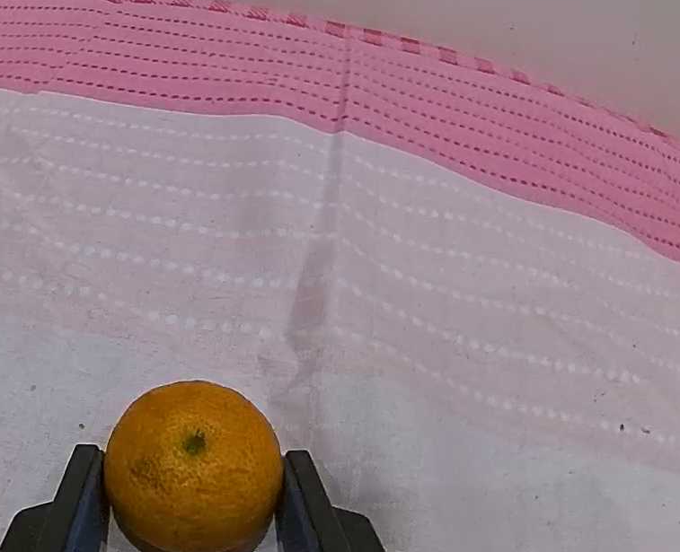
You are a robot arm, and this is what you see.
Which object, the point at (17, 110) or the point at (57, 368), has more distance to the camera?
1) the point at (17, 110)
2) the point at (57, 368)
1

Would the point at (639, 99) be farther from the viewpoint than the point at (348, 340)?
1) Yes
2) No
1

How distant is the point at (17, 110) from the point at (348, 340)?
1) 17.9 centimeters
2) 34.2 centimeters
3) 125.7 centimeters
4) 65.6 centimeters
1

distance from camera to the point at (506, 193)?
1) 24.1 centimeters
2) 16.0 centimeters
1

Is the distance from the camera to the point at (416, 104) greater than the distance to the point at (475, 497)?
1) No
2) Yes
2

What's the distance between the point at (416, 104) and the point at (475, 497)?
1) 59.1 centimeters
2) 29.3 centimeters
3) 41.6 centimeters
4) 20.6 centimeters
4

